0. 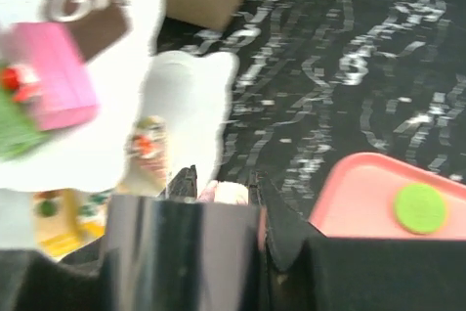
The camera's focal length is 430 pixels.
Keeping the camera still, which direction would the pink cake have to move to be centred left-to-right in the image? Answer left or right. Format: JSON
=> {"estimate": "right"}
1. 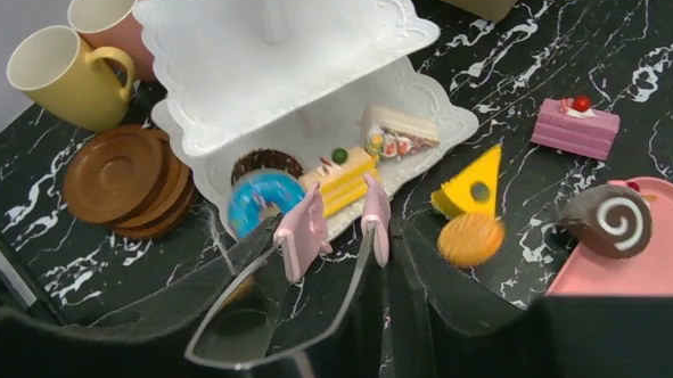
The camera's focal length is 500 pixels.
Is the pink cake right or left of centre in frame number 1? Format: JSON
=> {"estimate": "right"}
